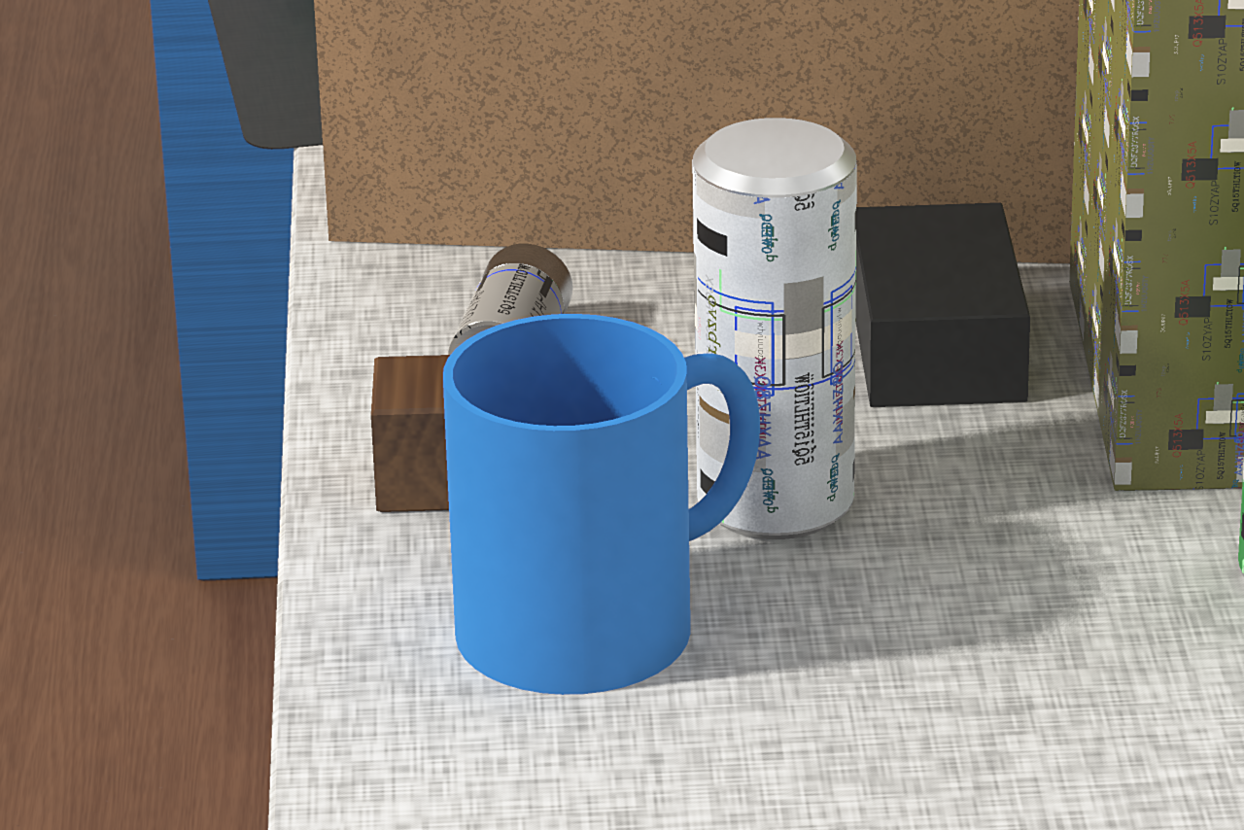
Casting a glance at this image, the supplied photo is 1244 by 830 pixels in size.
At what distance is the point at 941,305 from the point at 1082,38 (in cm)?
11.2

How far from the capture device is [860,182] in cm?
157.3

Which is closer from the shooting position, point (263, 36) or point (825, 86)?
point (825, 86)

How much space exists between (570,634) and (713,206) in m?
0.147

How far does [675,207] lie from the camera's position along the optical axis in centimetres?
158.7

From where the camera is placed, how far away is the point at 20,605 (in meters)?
3.192

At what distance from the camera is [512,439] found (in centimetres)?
129.0

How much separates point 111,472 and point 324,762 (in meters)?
2.089

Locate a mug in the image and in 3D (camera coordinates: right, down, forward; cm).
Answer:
(580, 498), at (-1.3, 2.5, 129.6)

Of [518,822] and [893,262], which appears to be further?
[893,262]

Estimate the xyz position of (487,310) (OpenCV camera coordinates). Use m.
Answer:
(-0.047, -0.037, 1.489)

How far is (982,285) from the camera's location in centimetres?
149.2

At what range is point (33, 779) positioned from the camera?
2.987 metres

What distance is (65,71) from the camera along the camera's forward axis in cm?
404.0

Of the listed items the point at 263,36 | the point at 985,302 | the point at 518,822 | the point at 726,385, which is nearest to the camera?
the point at 518,822

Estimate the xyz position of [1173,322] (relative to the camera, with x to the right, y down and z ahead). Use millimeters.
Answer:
(183, -31, 1402)

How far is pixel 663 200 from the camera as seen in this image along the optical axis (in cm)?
158.6

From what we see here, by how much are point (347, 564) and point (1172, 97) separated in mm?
311

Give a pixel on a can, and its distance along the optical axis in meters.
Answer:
(778, 316), 1.365 meters
